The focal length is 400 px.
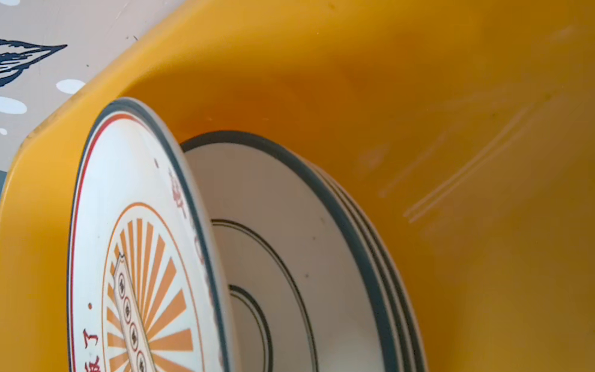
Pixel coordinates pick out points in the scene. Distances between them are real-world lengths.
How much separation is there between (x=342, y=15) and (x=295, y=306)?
87mm

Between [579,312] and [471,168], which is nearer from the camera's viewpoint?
[579,312]

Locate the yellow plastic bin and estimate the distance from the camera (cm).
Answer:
(539, 102), 13.1 cm

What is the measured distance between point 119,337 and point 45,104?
0.210 metres

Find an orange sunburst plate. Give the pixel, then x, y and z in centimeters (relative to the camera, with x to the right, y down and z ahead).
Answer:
(146, 339), at (-6.4, 6.1, 16.2)

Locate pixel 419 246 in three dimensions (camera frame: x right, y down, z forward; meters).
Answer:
(0.040, 0.020, 0.145)

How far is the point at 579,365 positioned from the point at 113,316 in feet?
0.579

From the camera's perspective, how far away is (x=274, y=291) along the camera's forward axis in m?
0.140

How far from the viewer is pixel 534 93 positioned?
0.132m

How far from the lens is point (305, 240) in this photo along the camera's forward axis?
0.426 feet

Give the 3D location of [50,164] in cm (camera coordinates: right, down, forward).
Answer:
(-13.9, -1.2, 21.0)

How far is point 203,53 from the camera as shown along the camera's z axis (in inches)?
5.66

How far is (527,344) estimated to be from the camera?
0.123 meters

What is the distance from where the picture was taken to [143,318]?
0.164 metres

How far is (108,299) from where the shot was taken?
0.612ft

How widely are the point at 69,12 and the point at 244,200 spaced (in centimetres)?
20.5

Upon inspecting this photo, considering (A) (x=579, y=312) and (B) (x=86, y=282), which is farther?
(B) (x=86, y=282)

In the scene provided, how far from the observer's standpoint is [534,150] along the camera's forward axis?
0.130 m

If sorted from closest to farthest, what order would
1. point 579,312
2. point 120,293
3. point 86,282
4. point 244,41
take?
point 579,312 < point 244,41 < point 120,293 < point 86,282
